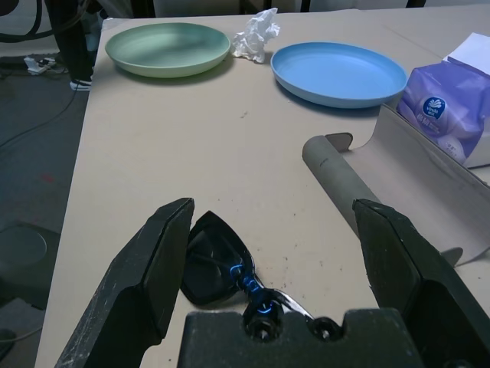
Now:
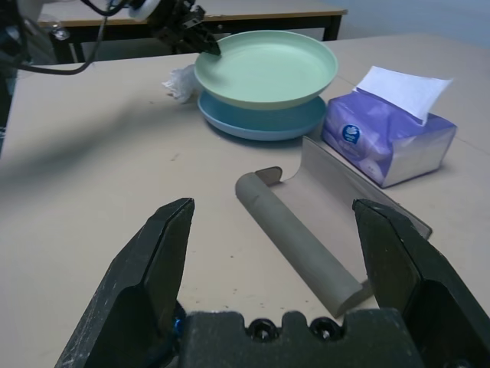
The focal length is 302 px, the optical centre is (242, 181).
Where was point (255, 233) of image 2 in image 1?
[319, 196]
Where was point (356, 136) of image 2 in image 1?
[439, 110]
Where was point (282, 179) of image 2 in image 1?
[351, 148]
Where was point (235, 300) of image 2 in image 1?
[295, 255]
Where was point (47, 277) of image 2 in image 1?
[127, 208]
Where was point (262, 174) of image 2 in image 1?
[332, 138]
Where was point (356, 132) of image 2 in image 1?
[441, 105]
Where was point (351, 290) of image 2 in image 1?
hidden
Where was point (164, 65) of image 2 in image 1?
[237, 25]
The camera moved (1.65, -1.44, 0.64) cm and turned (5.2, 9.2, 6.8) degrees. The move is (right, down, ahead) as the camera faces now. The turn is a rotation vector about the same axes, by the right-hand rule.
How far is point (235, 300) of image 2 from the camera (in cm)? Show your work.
Match in image 1: (295, 255)
Lens distortion: small
Corrected for the turn = (295, 255) rotated by (-5.2, -9.2, -6.8) degrees = (257, 279)
Parallax in x = 257 − 235 = 22 px
Pixels from centre = 257 − 242 = 15 px
Depth = (focal length × move right − pixels from centre × move ahead) / parallax = (302 × 1.65 − 15 × 0.64) / 22 = (498.3 − 9.6) / 22 = 488.7 / 22 = 22.2 cm
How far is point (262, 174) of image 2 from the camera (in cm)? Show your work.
Match in image 1: (332, 138)
Lens distortion: small
Corrected for the turn = (332, 138) rotated by (-5.2, -9.2, -6.8) degrees = (277, 160)
Parallax in x = 277 − 262 = 15 px
Pixels from centre = 277 − 242 = 35 px
Depth = (focal length × move right − pixels from centre × move ahead) / parallax = (302 × 1.65 − 35 × 0.64) / 15 = (498.3 − 22.4) / 15 = 475.9 / 15 = 31.7 cm
